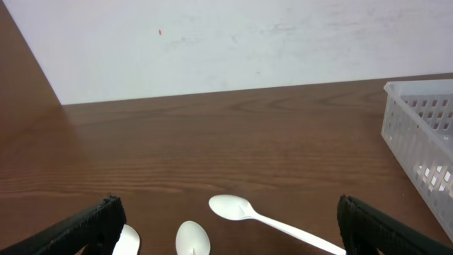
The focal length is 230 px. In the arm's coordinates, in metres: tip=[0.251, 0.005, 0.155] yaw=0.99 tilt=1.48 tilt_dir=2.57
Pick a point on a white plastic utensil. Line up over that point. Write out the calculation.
White plastic utensil: pixel (192, 239)
Spot straight below the gripper: below the image
Offset right in the image ≈ -0.057 m
Offset up in the image ≈ 0.093 m
Image right, in the arm's axes = (cos(yaw), sin(yaw)) = (cos(0.99), sin(0.99)) = (0.549, 0.836)
Image up, in the arm's axes = (-sin(yaw), cos(yaw)) = (-0.836, 0.549)
Move = offset right × image right + offset up × image up = -0.057 × (0.549, 0.836) + 0.093 × (-0.836, 0.549) = (-0.109, 0.003) m
Goal = tip + move = (0.251, 0.005) + (-0.109, 0.003) = (0.142, 0.008) m
Distance to move = √((-0.109)² + 0.003²) = 0.109 m
Already lined up (within 0.02 m)? 0.109 ≥ 0.02, so no
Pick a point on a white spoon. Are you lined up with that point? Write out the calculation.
White spoon: pixel (230, 206)
Spot straight below the gripper: below the image
Offset right in the image ≈ -0.014 m
Offset up in the image ≈ 0.136 m
Image right, in the arm's axes = (cos(yaw), sin(yaw)) = (cos(0.99), sin(0.99)) = (0.549, 0.836)
Image up, in the arm's axes = (-sin(yaw), cos(yaw)) = (-0.836, 0.549)
Move = offset right × image right + offset up × image up = -0.014 × (0.549, 0.836) + 0.136 × (-0.836, 0.549) = (-0.121, 0.063) m
Goal = tip + move = (0.251, 0.005) + (-0.121, 0.063) = (0.130, 0.068) m
Distance to move = √((-0.121)² + 0.063²) = 0.136 m
Lined up (within 0.02 m)? 0.136 ≥ 0.02, so no
